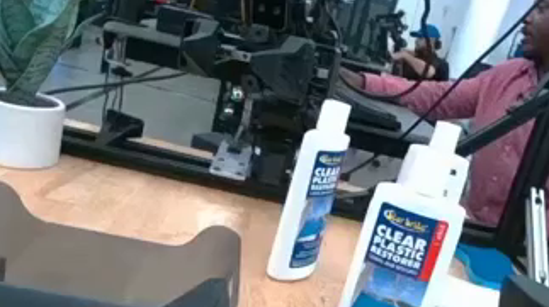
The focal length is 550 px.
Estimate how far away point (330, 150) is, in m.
0.509
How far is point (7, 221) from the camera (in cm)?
40.2
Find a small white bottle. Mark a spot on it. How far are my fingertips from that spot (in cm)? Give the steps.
Where the fingertips would meet: at (361, 295), depth ≈ 11.0 cm
Small white bottle: at (315, 178), depth ≈ 51.1 cm
Forward = object depth - fingertip depth = 51.1 - 11.0 = 40.1 cm
Right of the fingertips ≈ -0.6 cm
Down from the fingertips ≈ -3.8 cm
Straight-line distance = sqrt(forward^2 + right^2 + down^2) = sqrt(40.1^2 + (-0.6)^2 + (-3.8)^2) = 40.3 cm
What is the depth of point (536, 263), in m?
0.720
